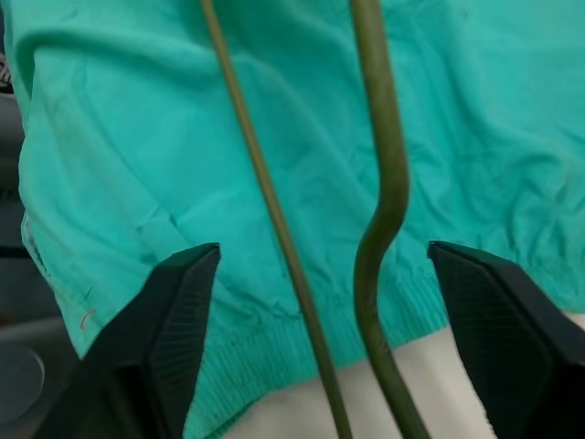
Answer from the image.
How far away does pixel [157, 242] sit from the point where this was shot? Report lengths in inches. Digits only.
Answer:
5.7
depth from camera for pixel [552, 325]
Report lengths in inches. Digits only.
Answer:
2.4
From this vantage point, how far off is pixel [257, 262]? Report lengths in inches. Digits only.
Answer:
6.0
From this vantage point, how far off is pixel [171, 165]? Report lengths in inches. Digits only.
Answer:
6.2
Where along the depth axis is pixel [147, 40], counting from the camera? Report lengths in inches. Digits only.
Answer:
6.3
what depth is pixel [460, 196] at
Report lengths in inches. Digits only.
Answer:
7.0
